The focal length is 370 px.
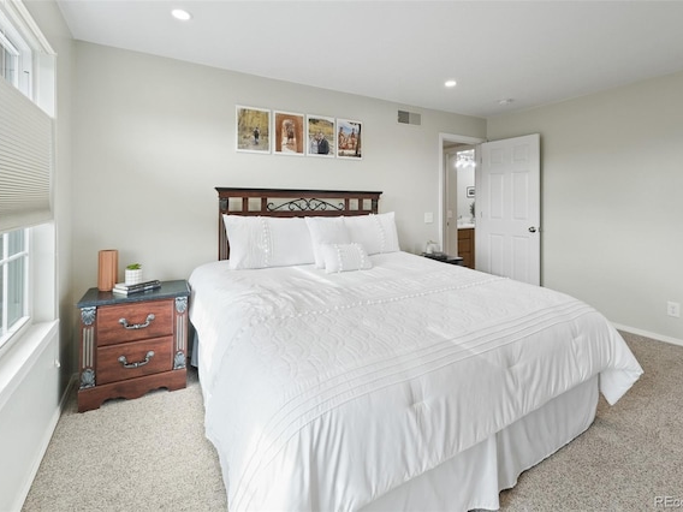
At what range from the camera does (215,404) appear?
1.39m

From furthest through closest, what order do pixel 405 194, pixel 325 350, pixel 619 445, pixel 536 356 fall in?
1. pixel 405 194
2. pixel 619 445
3. pixel 536 356
4. pixel 325 350

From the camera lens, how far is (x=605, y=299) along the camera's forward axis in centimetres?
386

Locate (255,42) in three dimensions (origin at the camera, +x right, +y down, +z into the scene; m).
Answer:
(-0.63, -1.57, 2.72)

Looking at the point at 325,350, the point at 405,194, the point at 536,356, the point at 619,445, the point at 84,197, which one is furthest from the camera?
the point at 405,194

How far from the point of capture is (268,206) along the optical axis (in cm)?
341

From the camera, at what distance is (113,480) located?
1.71 meters

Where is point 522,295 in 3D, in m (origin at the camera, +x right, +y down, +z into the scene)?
(1.01, 0.22, 2.04)

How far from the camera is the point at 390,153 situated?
4104 millimetres

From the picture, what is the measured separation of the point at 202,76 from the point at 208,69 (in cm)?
9

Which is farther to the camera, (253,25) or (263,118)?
(263,118)

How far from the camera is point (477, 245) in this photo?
5020 millimetres

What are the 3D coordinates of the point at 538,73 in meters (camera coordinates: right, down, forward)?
(1.77, -1.64, 3.28)

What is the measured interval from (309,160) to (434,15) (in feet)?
5.55

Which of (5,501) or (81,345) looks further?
(81,345)

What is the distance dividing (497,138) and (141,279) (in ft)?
14.5

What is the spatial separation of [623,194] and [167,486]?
443 centimetres

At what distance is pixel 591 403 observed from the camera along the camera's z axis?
2024 millimetres

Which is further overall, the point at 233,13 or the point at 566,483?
the point at 233,13

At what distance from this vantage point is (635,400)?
2.36 m

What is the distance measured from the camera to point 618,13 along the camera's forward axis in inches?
90.4

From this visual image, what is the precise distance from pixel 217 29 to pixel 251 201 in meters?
1.34

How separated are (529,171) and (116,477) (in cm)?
461
